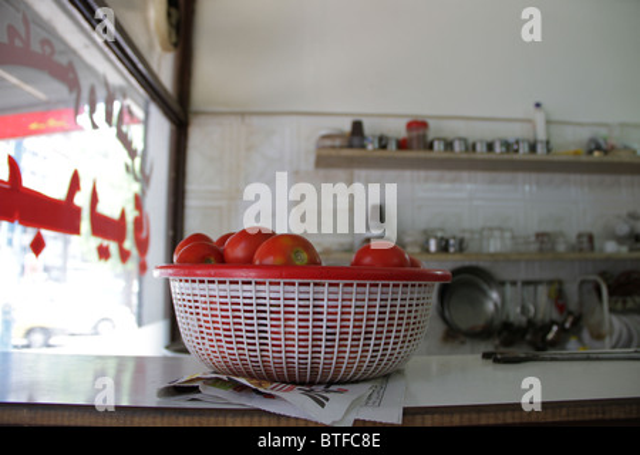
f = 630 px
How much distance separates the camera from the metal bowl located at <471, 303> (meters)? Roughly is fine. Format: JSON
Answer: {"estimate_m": 2.50}
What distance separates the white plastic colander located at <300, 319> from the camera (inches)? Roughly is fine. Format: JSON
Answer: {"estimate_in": 29}
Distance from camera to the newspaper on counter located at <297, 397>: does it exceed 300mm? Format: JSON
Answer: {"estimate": true}
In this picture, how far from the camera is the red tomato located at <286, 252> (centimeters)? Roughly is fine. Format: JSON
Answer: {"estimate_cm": 78}
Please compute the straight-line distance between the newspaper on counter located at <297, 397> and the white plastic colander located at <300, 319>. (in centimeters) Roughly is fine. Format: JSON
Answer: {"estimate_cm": 9}
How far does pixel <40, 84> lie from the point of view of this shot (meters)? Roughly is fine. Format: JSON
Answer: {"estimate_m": 1.31}
